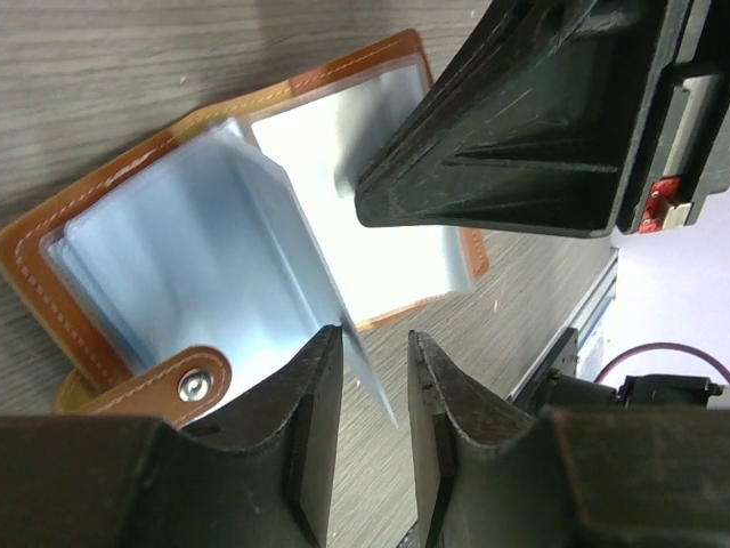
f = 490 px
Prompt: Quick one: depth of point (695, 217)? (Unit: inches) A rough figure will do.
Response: 5

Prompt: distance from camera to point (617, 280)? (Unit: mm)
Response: 699

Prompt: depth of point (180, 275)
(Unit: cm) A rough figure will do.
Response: 15

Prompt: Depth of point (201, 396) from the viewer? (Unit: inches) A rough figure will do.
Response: 5

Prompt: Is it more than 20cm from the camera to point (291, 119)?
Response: No.

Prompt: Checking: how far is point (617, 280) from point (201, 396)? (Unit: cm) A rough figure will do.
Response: 70

